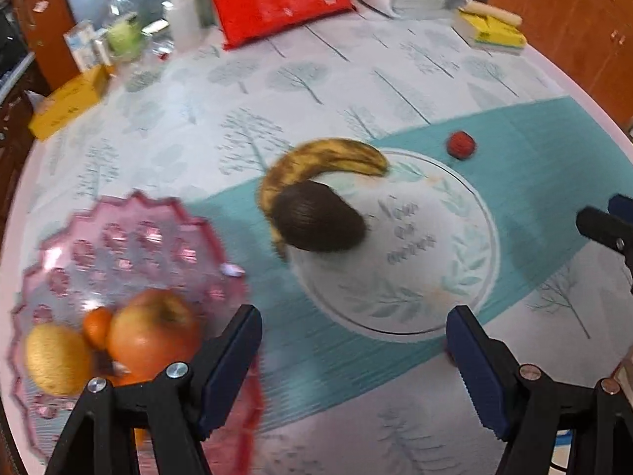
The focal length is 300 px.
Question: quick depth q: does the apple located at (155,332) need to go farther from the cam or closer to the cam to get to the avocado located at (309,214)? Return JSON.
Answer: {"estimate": "farther"}

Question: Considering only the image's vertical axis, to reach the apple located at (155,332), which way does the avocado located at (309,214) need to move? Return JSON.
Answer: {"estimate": "down"}

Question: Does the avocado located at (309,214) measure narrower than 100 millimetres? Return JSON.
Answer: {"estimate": true}

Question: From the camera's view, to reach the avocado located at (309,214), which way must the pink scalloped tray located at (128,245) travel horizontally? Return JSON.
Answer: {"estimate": "right"}

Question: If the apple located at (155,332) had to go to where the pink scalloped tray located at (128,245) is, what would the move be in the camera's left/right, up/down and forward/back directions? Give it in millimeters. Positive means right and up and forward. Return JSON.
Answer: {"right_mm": -77, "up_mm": 50, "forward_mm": 66}

